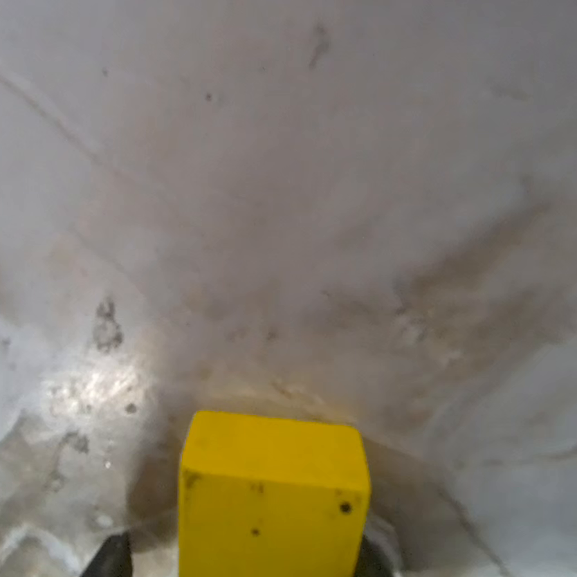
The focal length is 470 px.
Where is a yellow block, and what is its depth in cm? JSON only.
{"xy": [275, 479], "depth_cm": 7.2}
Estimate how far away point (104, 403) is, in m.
0.088
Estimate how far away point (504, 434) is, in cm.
8.2
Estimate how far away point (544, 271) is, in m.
0.071
